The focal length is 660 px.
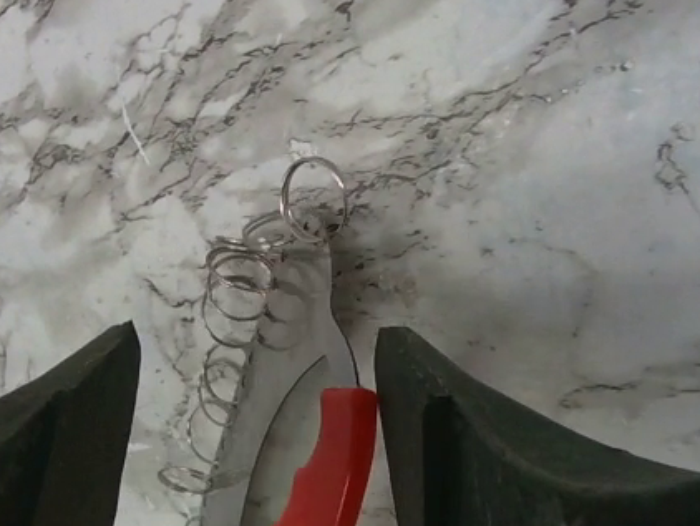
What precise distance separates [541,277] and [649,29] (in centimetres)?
6.1

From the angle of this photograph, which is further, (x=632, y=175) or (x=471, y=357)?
(x=471, y=357)

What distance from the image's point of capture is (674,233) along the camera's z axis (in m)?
0.150

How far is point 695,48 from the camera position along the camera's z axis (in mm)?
142

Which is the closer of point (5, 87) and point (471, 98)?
point (471, 98)

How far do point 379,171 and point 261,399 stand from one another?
0.091 meters

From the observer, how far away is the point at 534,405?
0.174 meters

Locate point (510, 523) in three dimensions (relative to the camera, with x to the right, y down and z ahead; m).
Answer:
(0.015, 0.025, 0.065)

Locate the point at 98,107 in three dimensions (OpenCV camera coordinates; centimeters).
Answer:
(-9.9, -6.1, 24.8)

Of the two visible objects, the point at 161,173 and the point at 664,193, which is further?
the point at 161,173

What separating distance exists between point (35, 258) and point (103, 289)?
51 mm

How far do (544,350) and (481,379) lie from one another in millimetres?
19

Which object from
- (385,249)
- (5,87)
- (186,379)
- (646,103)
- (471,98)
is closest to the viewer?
(646,103)

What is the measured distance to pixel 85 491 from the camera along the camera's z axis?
100 millimetres

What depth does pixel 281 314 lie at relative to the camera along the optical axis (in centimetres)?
21.1

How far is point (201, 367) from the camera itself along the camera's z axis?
24.2 cm

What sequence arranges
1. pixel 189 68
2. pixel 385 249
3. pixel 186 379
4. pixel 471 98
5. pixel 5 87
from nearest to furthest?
pixel 471 98 < pixel 385 249 < pixel 189 68 < pixel 186 379 < pixel 5 87

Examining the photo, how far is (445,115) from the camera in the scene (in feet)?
0.569

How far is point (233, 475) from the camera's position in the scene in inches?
9.42

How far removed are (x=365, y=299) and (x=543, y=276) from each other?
5.3 cm

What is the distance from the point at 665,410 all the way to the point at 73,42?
0.238m

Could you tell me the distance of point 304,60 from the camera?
0.634ft

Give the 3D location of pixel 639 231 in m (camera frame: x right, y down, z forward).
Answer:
(0.065, -0.007, 0.154)
